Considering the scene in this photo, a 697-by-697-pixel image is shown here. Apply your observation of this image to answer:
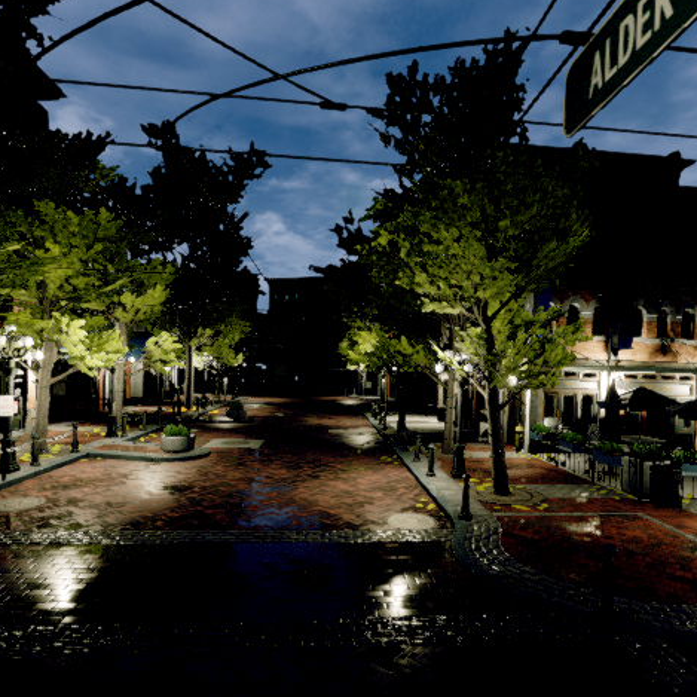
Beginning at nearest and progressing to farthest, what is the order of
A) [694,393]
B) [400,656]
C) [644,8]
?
[644,8] → [400,656] → [694,393]

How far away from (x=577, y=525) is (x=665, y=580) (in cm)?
222

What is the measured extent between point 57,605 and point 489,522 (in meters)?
6.91

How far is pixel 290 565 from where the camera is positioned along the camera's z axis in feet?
23.2

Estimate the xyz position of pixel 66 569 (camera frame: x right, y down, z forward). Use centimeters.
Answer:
(-401, 318, 689)

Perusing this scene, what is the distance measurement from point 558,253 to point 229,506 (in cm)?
878

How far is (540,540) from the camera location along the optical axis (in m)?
8.02

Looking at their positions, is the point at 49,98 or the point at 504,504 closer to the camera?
the point at 504,504

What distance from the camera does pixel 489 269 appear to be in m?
9.72

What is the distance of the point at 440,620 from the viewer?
550 centimetres

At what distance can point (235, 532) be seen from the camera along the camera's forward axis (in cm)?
848

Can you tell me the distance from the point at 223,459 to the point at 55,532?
22.6ft

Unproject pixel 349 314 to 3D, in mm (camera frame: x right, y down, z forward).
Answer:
(140, -1479, 21312)

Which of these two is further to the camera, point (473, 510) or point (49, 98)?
point (49, 98)

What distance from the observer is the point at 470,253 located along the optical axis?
9.65m

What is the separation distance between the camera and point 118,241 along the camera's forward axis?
16.0 m

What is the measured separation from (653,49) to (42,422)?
1694 centimetres

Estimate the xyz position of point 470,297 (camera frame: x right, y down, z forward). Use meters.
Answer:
(2.72, -1.10, 10.41)

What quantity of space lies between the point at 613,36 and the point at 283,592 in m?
6.55

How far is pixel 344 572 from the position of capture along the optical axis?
22.4 ft

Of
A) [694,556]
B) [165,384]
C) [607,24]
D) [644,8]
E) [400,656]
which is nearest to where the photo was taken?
[644,8]

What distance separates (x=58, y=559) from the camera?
725cm
